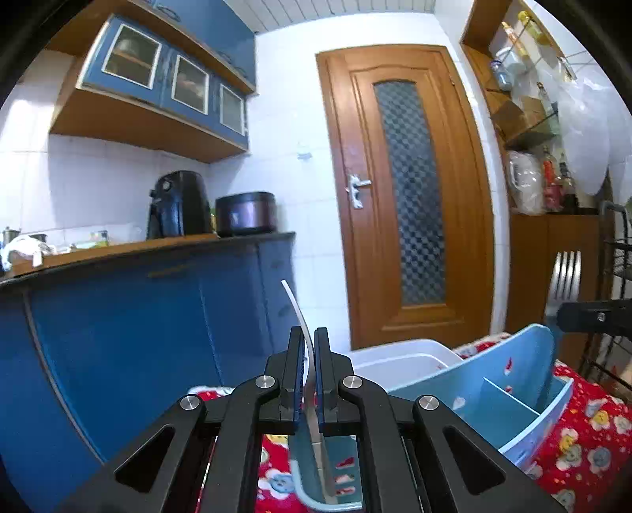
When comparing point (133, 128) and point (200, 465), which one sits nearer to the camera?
point (200, 465)

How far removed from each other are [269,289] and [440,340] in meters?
0.99

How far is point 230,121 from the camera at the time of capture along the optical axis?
3.637 feet

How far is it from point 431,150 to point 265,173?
95.4cm

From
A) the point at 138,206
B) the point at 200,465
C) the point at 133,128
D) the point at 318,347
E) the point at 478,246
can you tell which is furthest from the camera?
the point at 478,246

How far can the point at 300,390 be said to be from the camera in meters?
0.08

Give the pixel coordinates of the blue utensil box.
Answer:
(509, 402)

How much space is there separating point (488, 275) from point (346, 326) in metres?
0.88

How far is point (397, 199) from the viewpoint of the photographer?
3.856 ft

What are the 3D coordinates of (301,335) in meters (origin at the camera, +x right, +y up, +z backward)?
(-0.004, -0.032, -0.115)

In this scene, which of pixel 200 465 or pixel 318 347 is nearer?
pixel 200 465

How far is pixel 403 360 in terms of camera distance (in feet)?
0.84

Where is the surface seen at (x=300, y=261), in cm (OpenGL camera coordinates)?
(-5.9, 5.1, -138.3)

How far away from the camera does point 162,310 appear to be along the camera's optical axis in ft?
1.61

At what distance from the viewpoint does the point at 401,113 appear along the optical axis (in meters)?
1.08

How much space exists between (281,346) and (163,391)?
72.4 centimetres

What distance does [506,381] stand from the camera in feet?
0.41

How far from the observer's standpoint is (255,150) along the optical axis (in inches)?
52.25
